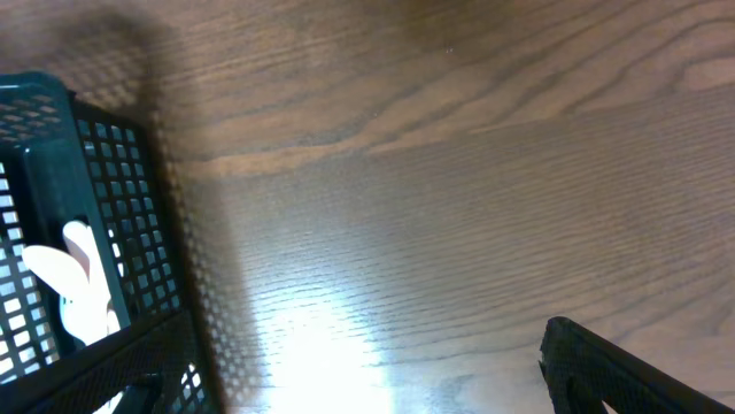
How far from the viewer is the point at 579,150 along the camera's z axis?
264mm

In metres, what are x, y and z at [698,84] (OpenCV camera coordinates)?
(0.231, -0.083, 0.255)

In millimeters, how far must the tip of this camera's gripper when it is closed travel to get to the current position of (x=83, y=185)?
188

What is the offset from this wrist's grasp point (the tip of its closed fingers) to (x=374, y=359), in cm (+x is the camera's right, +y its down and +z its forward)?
(0.9, 8.5, 19.4)

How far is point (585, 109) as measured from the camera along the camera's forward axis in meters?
0.261

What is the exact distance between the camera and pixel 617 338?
0.904ft

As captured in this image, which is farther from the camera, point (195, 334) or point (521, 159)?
point (195, 334)

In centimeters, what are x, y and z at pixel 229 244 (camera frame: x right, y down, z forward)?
(-10.4, 3.0, 28.7)

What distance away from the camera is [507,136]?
10.49 inches

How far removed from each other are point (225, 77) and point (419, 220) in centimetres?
17.8

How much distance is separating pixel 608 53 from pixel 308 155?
223mm

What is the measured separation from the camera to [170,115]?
280 mm

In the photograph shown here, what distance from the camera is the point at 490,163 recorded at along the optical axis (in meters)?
0.269

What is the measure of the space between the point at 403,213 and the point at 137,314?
0.601ft

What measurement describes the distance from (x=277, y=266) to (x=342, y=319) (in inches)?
2.55

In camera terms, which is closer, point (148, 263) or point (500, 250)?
point (148, 263)

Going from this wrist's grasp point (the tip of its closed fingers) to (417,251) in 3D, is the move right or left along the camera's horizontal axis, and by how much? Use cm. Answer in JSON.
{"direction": "right", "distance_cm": 4.0}

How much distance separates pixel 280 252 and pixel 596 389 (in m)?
0.239

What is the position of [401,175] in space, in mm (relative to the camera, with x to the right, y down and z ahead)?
(27, -22, 274)

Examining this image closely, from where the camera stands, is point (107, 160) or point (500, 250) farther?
point (500, 250)

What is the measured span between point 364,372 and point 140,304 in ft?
0.548

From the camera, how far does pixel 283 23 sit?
268 mm

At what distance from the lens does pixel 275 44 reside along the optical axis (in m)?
0.270

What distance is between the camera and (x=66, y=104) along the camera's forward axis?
0.197 meters

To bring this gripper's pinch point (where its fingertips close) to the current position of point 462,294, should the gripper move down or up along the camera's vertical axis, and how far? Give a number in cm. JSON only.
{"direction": "down", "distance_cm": 3.3}

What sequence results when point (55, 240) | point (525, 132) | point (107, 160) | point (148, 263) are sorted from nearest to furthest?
1. point (107, 160)
2. point (148, 263)
3. point (525, 132)
4. point (55, 240)

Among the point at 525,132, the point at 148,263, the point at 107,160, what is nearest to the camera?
the point at 107,160
